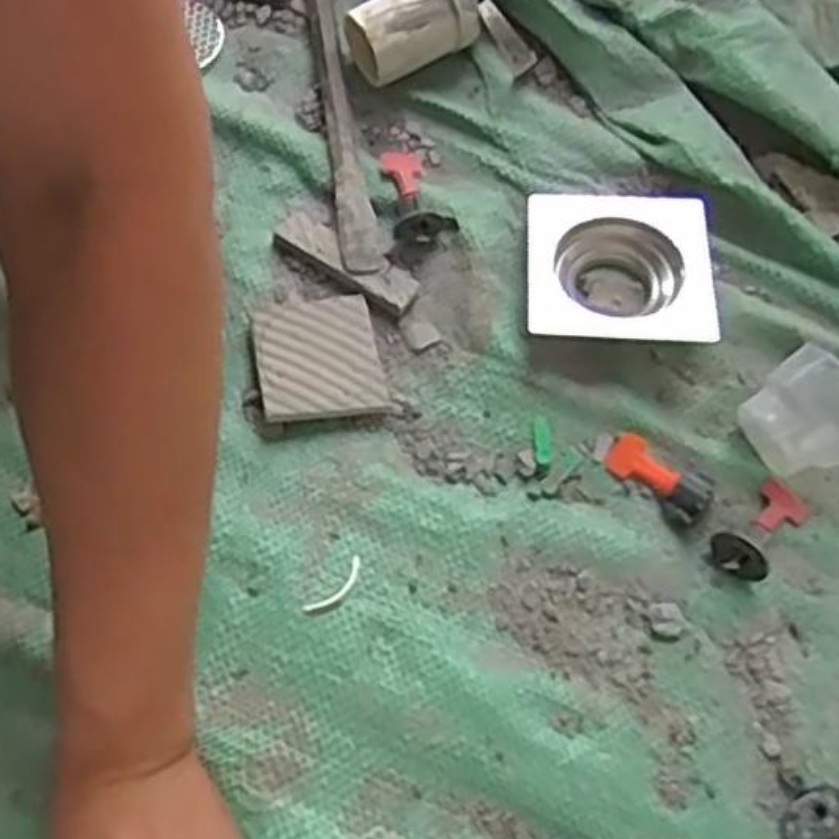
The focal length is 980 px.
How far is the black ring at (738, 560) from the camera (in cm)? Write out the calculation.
Opposite edges: (708, 543), (769, 573)
Real span ≈ 3.5 cm
Apparent span = √((769 − 708)² + (573 − 543)²) = 68 px
Distance = focal length × real span / apparent span = 980 × 3.5 / 68 = 50.4 cm
